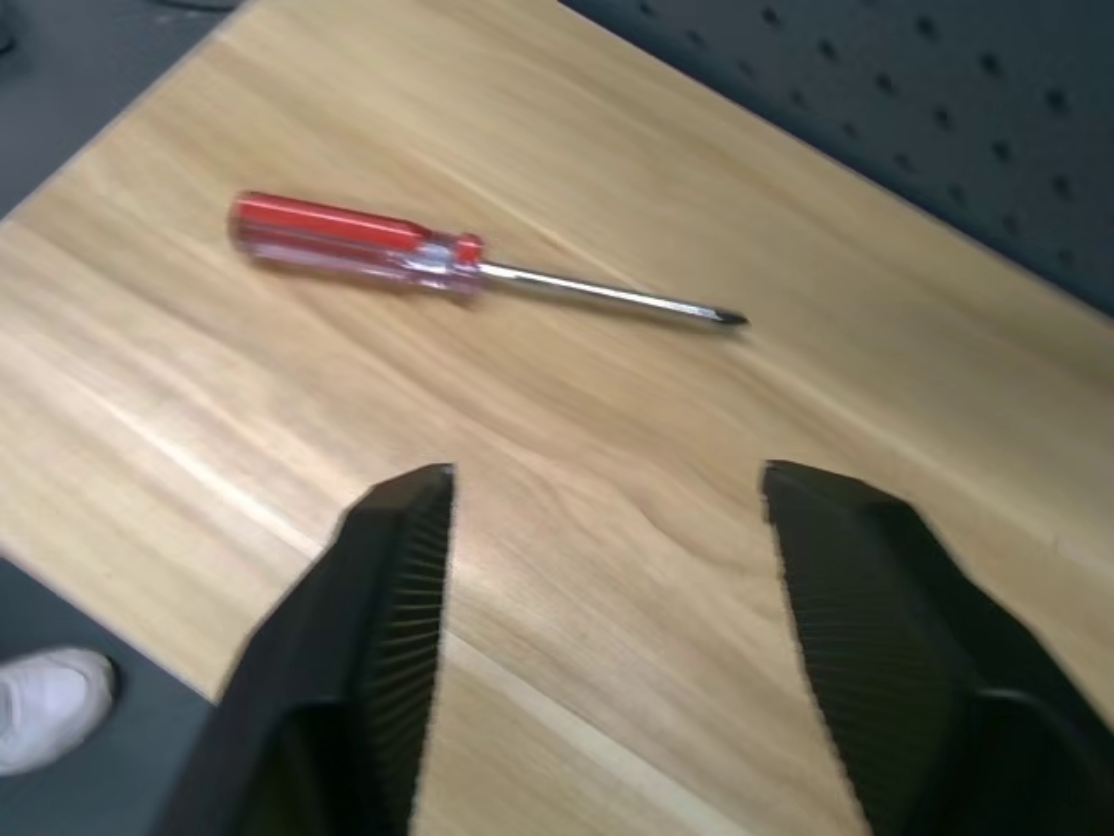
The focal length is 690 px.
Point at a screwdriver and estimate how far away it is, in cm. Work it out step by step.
Location: (281, 230)
Edges: (230, 222), (736, 312)
Span in pixels = √((736 − 230)² + (312 − 222)²) = 514 px
Real span ≈ 17.9 cm
Distance = focal length × real span ÷ span in pixels = 690 × 17.9 ÷ 514 = 24.0 cm
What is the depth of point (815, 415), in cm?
24.9
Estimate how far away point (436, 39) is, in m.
0.28
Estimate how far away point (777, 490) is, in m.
0.10
